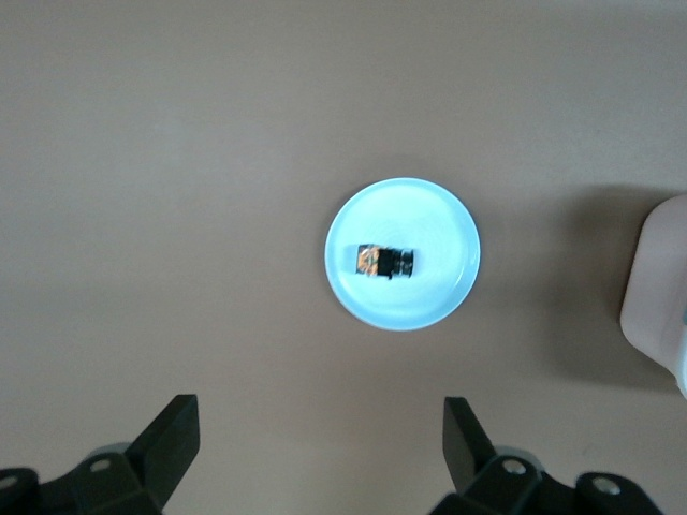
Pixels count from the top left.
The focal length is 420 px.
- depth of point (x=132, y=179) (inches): 20.0
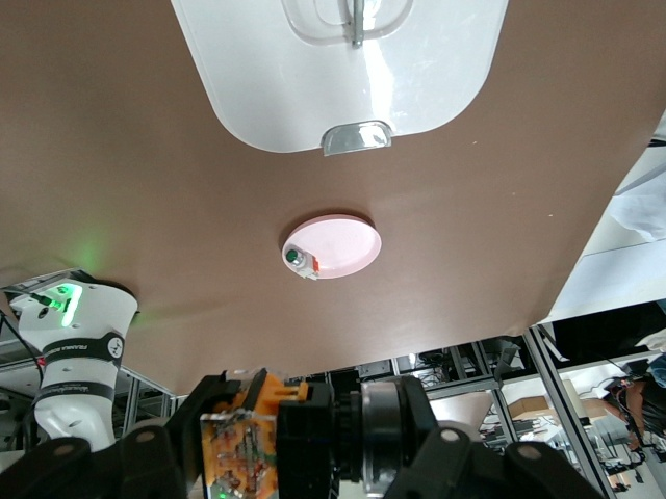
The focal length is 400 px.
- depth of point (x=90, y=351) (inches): 27.1
